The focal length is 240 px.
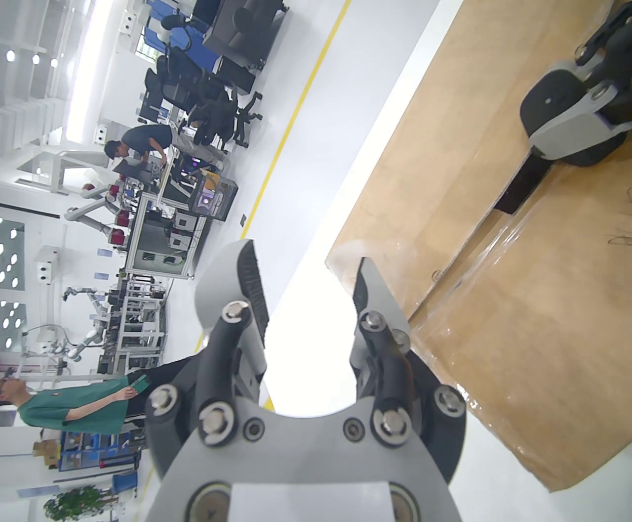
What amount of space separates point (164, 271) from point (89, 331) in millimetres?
2090

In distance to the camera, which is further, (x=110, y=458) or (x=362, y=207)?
(x=110, y=458)

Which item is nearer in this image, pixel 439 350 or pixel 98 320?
pixel 439 350

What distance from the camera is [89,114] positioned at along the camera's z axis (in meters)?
4.081

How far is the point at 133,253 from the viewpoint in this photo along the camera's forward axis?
2834mm

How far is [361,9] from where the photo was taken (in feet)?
5.077

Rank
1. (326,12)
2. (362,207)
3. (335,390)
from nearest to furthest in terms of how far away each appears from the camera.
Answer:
(362,207) → (335,390) → (326,12)

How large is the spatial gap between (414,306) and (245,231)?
2.272m

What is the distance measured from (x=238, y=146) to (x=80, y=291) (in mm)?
3959

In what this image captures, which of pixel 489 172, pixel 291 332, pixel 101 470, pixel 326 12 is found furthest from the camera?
pixel 101 470

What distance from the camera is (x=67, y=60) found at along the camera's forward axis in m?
3.441

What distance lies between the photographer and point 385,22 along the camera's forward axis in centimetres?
134.7

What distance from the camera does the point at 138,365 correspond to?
150.75 inches

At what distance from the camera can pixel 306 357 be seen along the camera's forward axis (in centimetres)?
51.0

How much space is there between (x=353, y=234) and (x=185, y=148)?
3.242 meters

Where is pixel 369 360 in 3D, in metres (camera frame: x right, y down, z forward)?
(0.022, 0.034, 0.082)

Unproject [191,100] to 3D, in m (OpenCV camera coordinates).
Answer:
(-1.275, -1.798, 2.501)

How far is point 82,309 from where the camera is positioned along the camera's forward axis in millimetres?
4130

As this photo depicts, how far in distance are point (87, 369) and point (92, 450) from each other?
1.275 m

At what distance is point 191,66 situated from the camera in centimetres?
232.0

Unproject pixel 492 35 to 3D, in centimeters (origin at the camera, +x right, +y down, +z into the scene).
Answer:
(14.7, -18.1, 16.6)

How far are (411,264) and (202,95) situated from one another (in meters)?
2.979

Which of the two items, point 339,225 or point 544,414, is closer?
point 544,414
